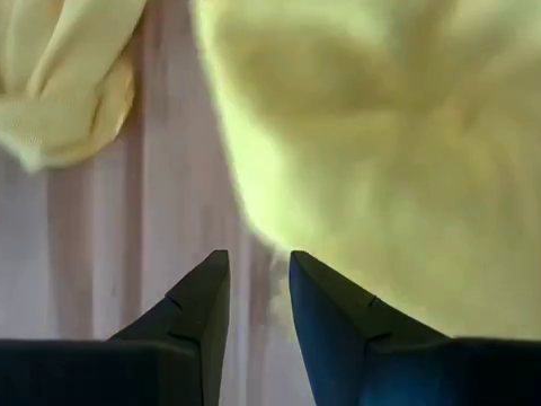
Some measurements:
Where would you grab the yellow towel at pixel (43, 85), its right or left side, to pull it in toward the middle of the image?
right
Dragging the yellow towel at pixel (43, 85) to the right in the image: away from the centre or toward the centre?
toward the centre
